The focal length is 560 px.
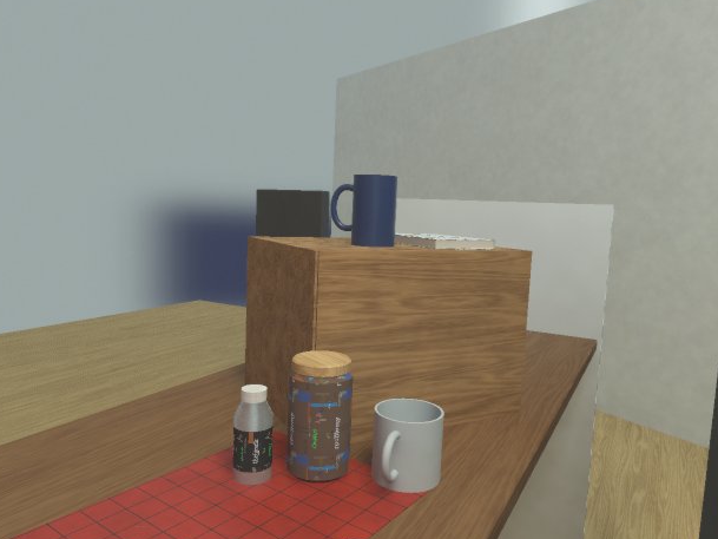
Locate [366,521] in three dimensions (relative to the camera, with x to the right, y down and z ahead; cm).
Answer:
(0.7, 26.5, 58.4)

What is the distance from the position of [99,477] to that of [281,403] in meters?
0.269

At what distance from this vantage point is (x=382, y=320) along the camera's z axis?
779 millimetres

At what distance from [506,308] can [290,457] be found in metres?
0.417

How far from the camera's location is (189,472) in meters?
0.676

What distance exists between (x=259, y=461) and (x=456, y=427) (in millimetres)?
335

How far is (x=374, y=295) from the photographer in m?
0.768

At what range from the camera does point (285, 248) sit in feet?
2.686

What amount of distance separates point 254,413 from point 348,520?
16.0cm

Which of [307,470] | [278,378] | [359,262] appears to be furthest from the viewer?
[278,378]

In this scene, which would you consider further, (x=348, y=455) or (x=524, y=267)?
(x=524, y=267)

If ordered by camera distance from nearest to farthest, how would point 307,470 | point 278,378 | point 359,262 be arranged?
1. point 307,470
2. point 359,262
3. point 278,378

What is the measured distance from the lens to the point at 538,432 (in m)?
0.849

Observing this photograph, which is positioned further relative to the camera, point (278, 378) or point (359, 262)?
point (278, 378)

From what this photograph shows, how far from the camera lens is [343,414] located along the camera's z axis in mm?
661

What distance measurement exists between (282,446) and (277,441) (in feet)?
0.056

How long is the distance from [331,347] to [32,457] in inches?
15.77

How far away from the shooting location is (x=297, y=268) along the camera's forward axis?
0.779m

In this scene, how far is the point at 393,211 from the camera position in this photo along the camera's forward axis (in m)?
0.856

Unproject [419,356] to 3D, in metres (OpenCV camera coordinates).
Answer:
(0.088, 0.128, 0.816)

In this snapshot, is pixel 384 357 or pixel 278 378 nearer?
pixel 384 357

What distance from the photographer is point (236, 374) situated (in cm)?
107.6

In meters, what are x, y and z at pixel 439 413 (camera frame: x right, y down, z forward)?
(0.100, 0.179, 0.690)
